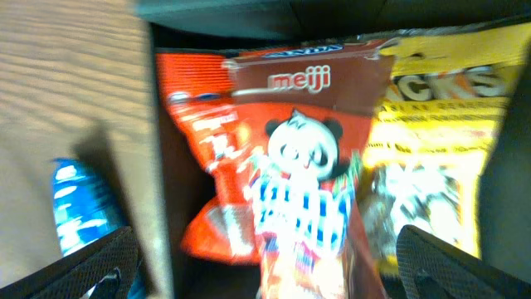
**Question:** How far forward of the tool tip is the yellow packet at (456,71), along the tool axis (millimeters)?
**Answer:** 72 mm

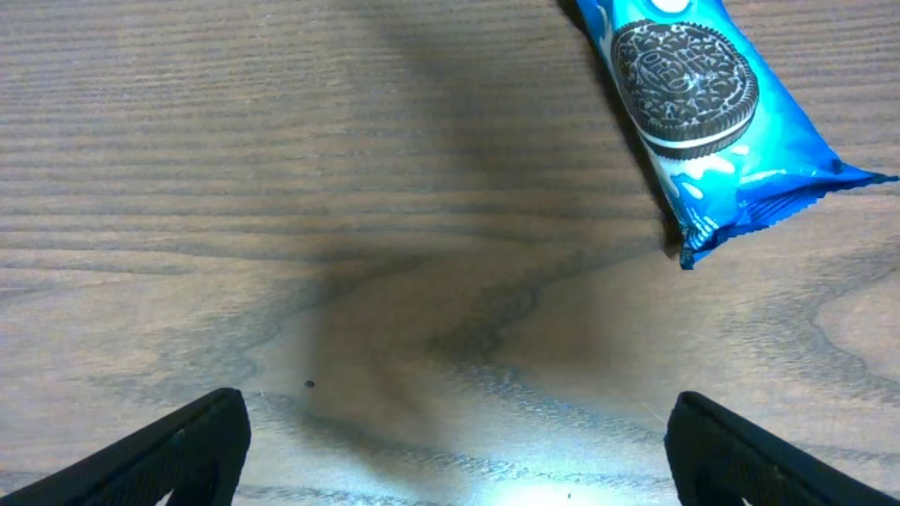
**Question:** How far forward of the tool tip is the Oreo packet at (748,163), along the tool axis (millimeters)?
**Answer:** 56 mm

